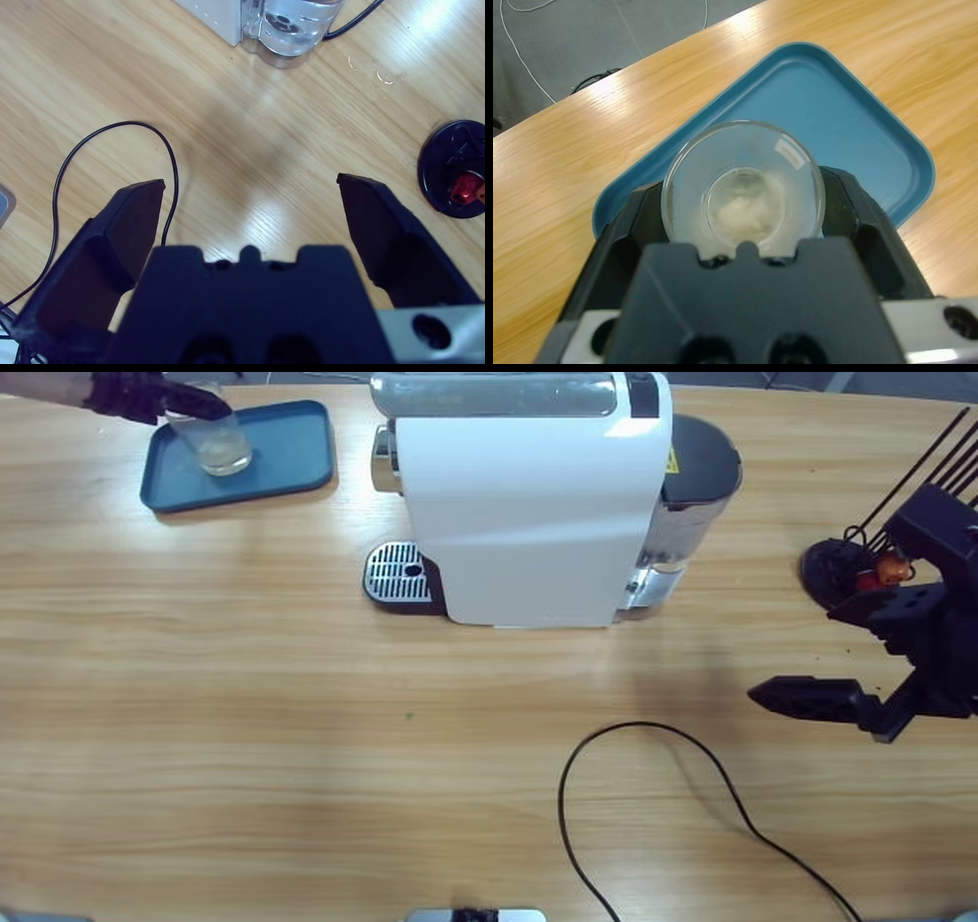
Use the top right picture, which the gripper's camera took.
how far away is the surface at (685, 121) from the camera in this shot around 0.19 m
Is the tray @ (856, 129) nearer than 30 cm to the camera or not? yes
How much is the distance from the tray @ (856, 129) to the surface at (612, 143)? around 0.20 m
